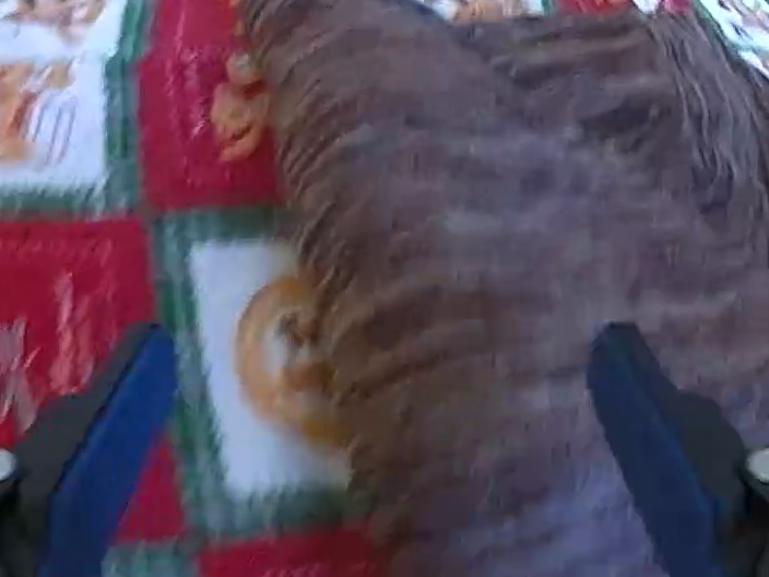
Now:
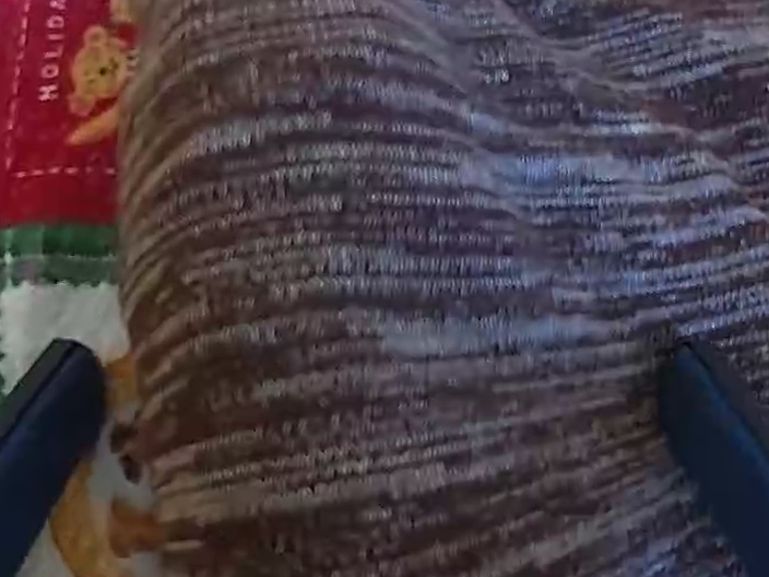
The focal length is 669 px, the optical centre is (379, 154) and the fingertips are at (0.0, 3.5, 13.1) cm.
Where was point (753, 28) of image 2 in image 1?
[639, 78]
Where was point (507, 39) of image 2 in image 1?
[492, 93]
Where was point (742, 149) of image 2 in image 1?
[635, 148]
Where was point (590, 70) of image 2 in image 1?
[542, 111]
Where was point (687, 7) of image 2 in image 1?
[598, 67]
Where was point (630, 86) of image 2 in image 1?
[565, 119]
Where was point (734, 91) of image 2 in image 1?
[628, 115]
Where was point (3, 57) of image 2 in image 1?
[160, 103]
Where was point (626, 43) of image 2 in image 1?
[561, 92]
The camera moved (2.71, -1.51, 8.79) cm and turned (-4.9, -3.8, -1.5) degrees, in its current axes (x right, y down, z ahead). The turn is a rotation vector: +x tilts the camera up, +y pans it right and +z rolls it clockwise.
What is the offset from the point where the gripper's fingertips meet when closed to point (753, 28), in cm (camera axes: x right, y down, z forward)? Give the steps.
Match in image 1: (639, 78)
Lens distortion: too large to triangulate
Depth ~ 12.6 cm
Right of the camera ~ 8.0 cm
Down from the camera ~ -2.7 cm
Offset = (right, down, depth) - fingertips = (8.0, -2.7, 12.6) - (0.0, 3.5, 13.1) = (8.0, -6.2, -0.5) cm
Is that point where the fingertips would close? no
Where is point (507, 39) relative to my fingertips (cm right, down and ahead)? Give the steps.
Match in image 1: (492, 93)
Lens distortion: small
Without the rotation = (492, 93) rotated by (4.9, 3.8, 1.5) degrees = (542, 37)
Parallax in x = 542 - 507 = 35 px
Pixels from centre = 542 - 379 = 163 px
Depth = (focal length * move right - pixels from centre * move ahead) / parallax = (669 * 2.71 - 163 * 8.79) / 35 = (1812.99 - 1432.77) / 35 = 380.22 / 35 = 10.9 cm
Right of the camera = (x - centre x) * depth / focal length = (507 - 379) * 10.9 / 669 = 2.1 cm
Down from the camera = (y - centre y) * depth / focal length = (39 - 154) * 10.9 / 669 = -1.9 cm
Offset = (right, down, depth) - fingertips = (2.1, -1.9, 10.9) - (0.0, 3.5, 13.1) = (2.1, -5.4, -2.2) cm
Is that point where the fingertips would close? no
